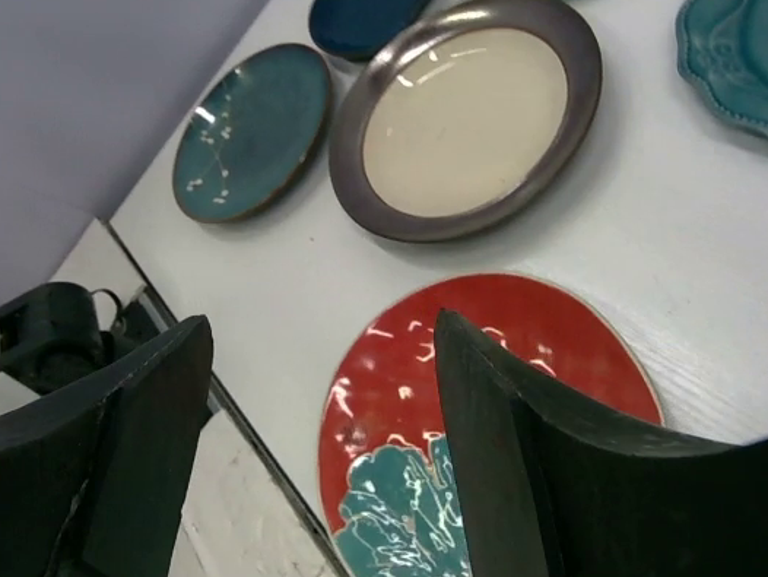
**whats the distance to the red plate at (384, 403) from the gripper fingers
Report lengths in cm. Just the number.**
25.8

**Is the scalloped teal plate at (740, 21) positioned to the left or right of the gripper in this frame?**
right

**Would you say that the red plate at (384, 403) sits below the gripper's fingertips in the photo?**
yes

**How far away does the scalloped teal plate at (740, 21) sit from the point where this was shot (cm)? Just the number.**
35.1

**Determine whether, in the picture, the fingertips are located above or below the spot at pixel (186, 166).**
below

